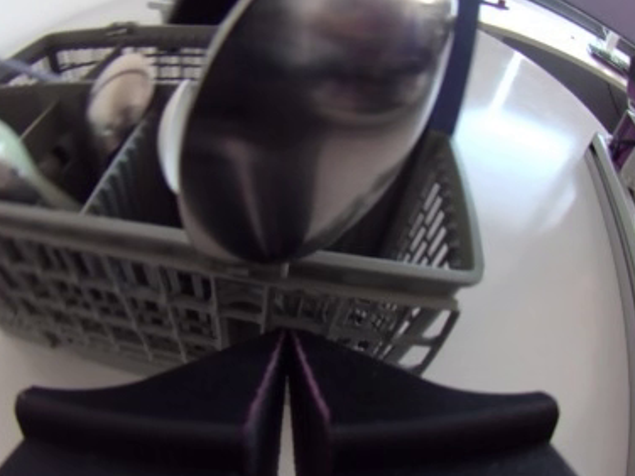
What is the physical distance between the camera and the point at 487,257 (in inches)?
10.36

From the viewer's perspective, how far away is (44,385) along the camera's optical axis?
0.500ft

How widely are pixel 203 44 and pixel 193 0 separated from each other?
0.03 m

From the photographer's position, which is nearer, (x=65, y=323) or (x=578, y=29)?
(x=65, y=323)

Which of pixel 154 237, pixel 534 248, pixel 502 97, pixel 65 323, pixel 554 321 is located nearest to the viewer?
pixel 154 237

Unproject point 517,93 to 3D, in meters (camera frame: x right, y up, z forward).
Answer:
(0.317, 0.222, 0.511)

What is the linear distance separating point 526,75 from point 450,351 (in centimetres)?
62.5

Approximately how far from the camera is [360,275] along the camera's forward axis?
0.11 metres

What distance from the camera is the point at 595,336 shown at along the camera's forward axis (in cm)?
22.9

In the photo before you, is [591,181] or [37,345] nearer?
[37,345]

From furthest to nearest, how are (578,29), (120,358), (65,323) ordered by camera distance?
(578,29) → (120,358) → (65,323)

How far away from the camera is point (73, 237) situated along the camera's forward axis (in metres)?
0.10

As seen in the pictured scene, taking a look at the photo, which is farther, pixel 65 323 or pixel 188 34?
pixel 188 34

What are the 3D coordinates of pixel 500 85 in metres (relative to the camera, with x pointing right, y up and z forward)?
(0.292, 0.237, 0.519)

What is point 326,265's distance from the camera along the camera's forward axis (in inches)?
4.20

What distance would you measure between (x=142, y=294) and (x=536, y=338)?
0.774ft

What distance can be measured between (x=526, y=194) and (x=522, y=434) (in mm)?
342

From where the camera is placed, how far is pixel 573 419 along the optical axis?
0.603ft

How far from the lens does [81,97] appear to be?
153 mm

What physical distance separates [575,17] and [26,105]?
245.4 centimetres

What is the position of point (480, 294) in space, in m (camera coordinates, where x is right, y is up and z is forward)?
(0.110, -0.038, 0.240)

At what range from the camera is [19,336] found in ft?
0.54

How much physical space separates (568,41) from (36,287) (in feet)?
5.66
